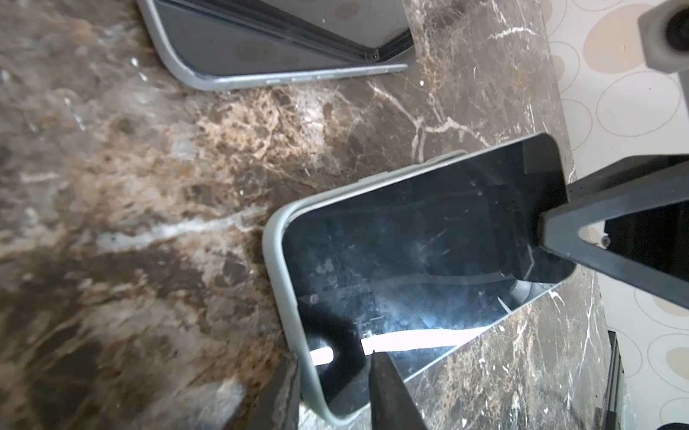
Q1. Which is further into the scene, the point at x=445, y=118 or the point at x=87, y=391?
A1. point at x=445, y=118

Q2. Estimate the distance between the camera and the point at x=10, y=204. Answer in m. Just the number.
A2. 0.059

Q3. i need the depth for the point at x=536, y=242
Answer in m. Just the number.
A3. 0.147

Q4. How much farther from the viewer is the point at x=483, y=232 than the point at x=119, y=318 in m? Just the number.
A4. 0.063

